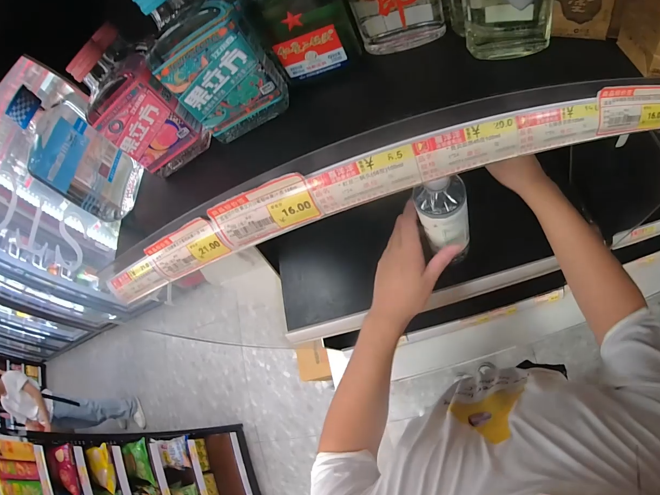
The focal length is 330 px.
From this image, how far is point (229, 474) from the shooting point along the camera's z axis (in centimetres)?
164.7

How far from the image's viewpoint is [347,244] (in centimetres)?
58.8

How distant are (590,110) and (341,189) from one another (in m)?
0.16

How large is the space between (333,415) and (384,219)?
0.33 metres

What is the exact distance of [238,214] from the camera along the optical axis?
8.30 inches

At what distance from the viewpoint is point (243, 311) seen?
226.9 cm

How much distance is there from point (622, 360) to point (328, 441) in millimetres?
396

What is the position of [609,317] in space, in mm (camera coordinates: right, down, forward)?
(346, 84, 300)

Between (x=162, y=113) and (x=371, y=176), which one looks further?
(x=162, y=113)

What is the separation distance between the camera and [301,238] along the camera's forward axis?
0.62 metres

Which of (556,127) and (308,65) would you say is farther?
(308,65)

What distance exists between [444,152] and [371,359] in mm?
302

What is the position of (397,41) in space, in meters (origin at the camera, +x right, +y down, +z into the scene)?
(0.042, -0.163, 0.221)

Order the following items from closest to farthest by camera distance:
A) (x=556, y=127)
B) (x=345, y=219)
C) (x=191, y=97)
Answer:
(x=556, y=127) < (x=191, y=97) < (x=345, y=219)

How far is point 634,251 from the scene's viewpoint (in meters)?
0.56

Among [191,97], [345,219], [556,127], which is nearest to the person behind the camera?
[556,127]

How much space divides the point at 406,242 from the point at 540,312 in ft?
1.61

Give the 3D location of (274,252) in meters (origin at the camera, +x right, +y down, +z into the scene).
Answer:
(-0.109, 0.008, 0.642)

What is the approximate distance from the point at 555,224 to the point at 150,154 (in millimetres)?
460

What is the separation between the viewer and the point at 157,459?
1.22 metres

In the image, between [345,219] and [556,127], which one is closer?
[556,127]

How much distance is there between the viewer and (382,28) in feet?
0.75

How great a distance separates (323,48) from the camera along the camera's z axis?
0.690 feet
